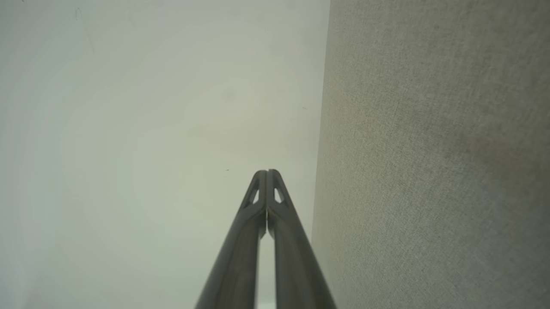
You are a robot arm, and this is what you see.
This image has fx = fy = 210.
How far into the scene is the spot at (x=100, y=53), counting from the camera? Reply in plain English.
Answer: The depth of the spot at (x=100, y=53) is 35.9cm.
